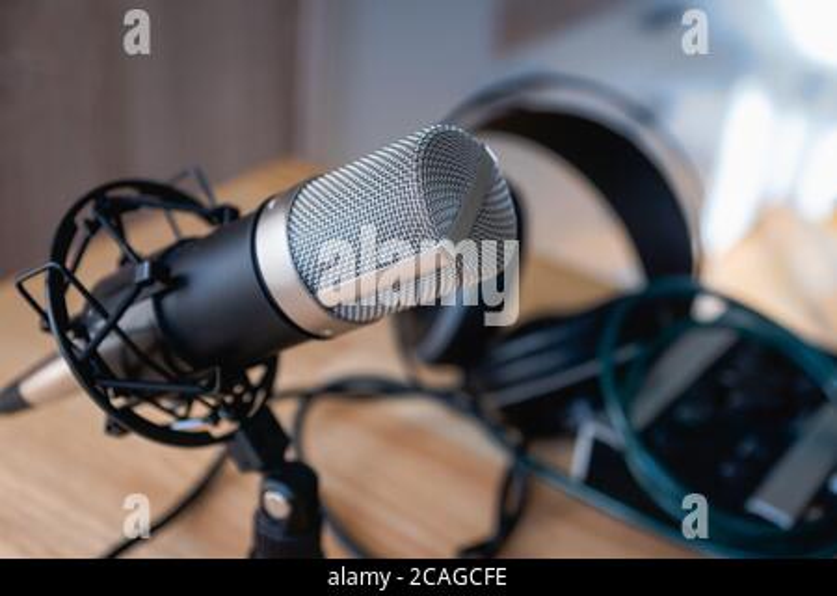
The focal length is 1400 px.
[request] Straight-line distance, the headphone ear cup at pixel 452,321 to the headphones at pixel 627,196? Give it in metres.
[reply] 0.108
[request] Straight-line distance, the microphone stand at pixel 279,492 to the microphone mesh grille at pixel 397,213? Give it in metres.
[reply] 0.122
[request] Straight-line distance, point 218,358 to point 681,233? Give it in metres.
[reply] 0.269
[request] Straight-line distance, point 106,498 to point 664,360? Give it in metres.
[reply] 0.254
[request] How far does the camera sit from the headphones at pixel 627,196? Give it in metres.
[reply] 0.660
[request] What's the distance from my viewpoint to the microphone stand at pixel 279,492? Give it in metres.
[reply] 0.480
